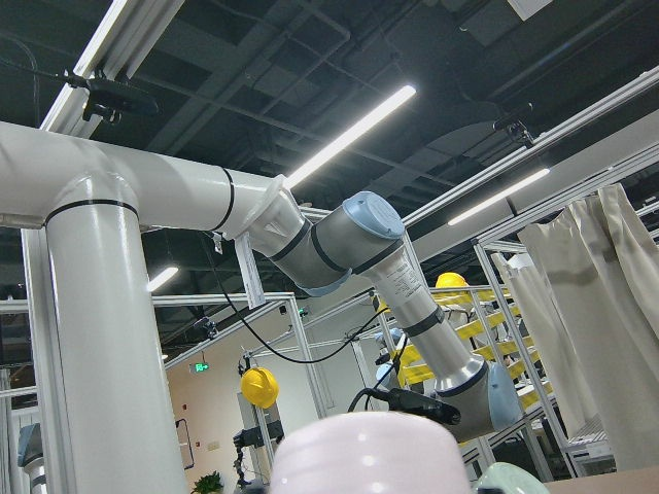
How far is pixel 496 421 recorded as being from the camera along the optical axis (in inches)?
34.04

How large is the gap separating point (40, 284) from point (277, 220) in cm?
40.4

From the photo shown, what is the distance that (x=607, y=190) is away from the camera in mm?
1780

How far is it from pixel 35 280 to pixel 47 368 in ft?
0.460

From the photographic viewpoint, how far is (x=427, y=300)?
91.9cm

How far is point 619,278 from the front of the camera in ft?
5.803

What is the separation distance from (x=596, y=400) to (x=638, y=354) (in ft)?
0.774

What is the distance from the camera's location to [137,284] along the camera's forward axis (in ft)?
2.121

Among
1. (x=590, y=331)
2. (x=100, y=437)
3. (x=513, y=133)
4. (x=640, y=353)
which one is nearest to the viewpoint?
(x=100, y=437)

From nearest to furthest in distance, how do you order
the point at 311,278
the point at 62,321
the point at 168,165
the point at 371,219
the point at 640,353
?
the point at 62,321
the point at 168,165
the point at 371,219
the point at 311,278
the point at 640,353

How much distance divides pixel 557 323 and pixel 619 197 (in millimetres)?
747

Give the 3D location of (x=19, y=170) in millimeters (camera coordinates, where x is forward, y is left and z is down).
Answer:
(597, 392, -95)

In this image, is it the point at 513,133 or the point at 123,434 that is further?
the point at 513,133

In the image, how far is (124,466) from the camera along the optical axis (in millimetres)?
556

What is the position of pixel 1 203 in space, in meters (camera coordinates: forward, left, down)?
(0.609, 0.423, -0.054)

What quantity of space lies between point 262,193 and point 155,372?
394mm

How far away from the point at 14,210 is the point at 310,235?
49.4 cm

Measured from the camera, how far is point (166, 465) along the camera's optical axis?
1.902ft

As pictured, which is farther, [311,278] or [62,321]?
[311,278]

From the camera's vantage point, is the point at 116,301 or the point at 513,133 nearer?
the point at 116,301

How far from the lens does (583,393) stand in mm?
2192

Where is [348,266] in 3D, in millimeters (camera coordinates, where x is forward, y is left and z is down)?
(913, -34, 40)

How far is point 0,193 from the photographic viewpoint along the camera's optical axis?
59.7cm
